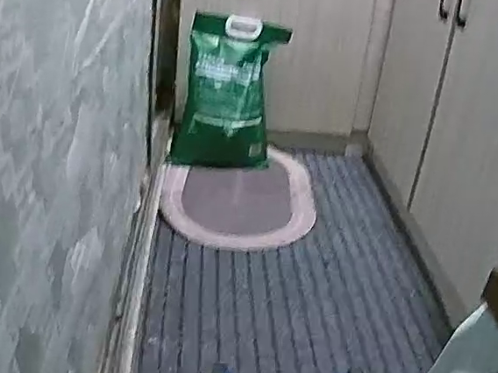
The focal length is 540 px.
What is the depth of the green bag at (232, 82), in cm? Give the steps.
True span ≈ 42.2 cm
Edge pixels: (219, 166), (244, 16)
Span in pixels = √((244 − 219)² + (166 − 16)²) = 152 px
Distance from the camera = focal length × true span ÷ span in pixels = 540 × 42.2 ÷ 152 = 149.9 cm
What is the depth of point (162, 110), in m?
1.515
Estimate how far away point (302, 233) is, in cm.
125.8
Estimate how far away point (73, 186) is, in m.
0.487
